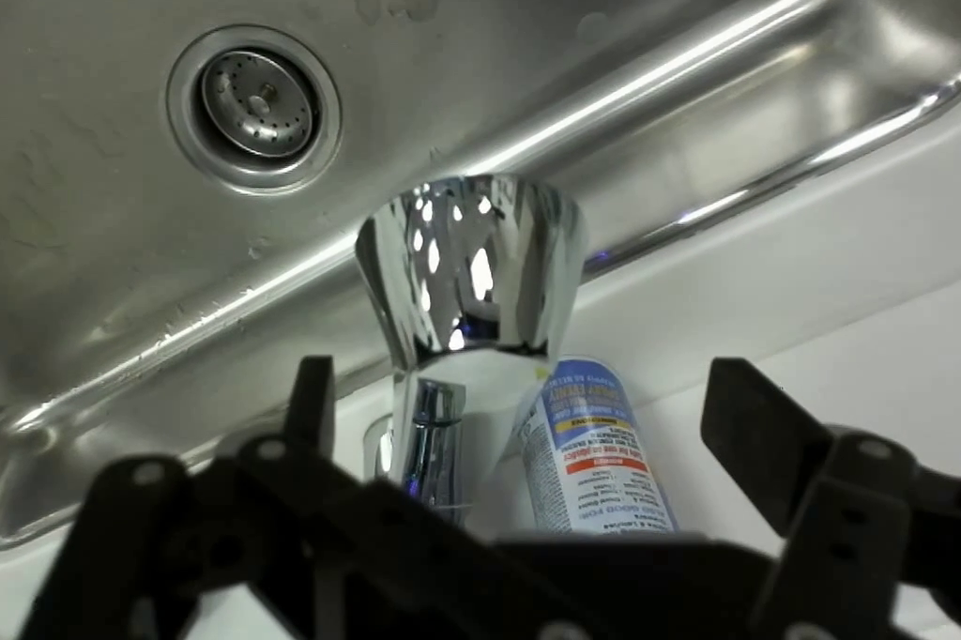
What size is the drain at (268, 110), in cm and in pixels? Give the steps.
True span ≈ 11.3 cm
Opposite edges: (167, 110), (339, 110)
Apparent span = 339 - 167 = 172 px
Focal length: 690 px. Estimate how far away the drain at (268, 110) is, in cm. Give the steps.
Depth = focal length × true span / apparent span = 690 × 11.3 / 172 = 45.3 cm
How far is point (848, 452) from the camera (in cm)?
11.3
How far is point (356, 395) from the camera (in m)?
0.406
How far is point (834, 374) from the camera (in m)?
0.379
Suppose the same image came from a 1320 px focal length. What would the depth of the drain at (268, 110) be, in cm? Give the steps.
Depth = focal length × true span / apparent span = 1320 × 11.3 / 172 = 86.7 cm
